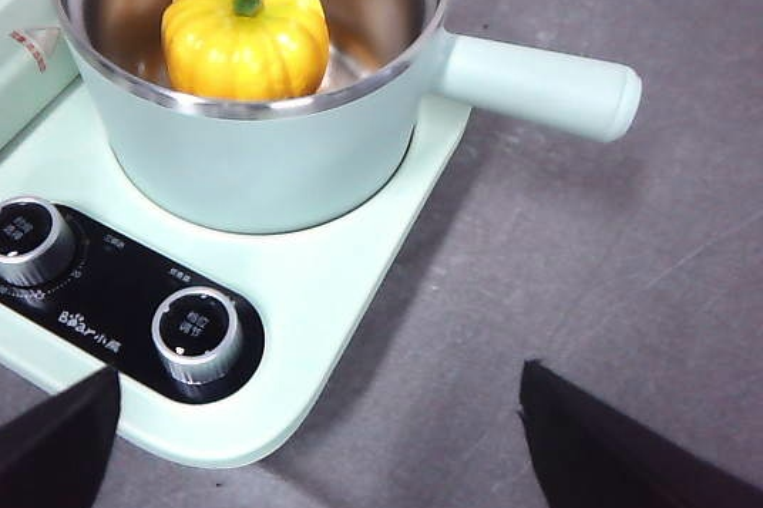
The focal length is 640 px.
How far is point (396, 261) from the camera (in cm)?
34.9
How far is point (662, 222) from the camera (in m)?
0.366
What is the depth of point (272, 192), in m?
0.263
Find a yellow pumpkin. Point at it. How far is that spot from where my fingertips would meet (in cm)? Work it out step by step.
Where the fingertips would meet: pixel (323, 385), depth: about 12.3 cm
Yellow pumpkin: pixel (245, 37), depth: about 28.2 cm
Ahead = object depth - fingertip depth = 28.2 - 12.3 = 15.9 cm
Right of the fingertips: about -3.3 cm
Down from the fingertips: about -11.5 cm
Total distance = sqrt(ahead^2 + right^2 + down^2) = sqrt(15.9^2 + (-3.3)^2 + (-11.5)^2) = 19.9 cm
